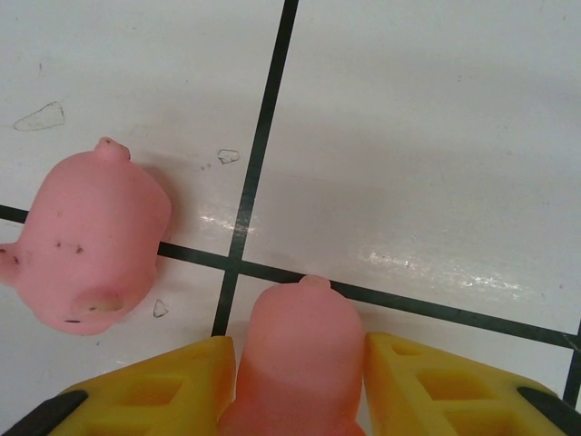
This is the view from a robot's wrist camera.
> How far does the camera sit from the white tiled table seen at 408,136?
10.1 centimeters
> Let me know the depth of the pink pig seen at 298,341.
7.9 centimeters
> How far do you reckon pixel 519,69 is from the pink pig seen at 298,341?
9.5 centimeters
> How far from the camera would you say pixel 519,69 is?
9.9 centimeters
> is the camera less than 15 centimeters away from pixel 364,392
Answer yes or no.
yes
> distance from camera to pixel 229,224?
10.3 centimeters
